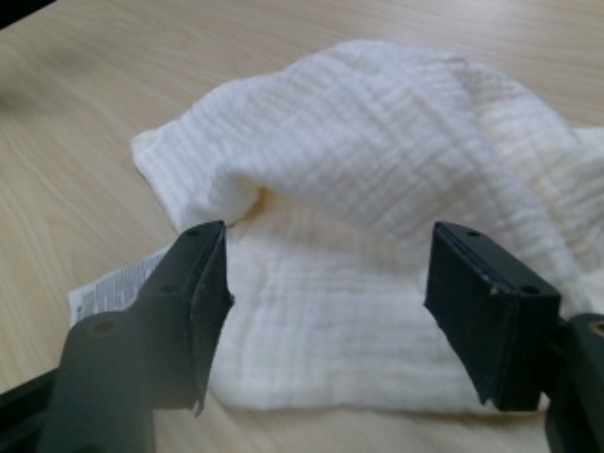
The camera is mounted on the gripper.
depth to pixel x=214, y=378:
16.4 centimeters
camera distance difference pixel x=174, y=163 vs pixel x=444, y=265:
15.8 centimeters
further back: pixel x=486, y=185 or pixel x=480, y=299:
pixel x=486, y=185
pixel x=570, y=19 z distance from camera:
27.0 centimeters
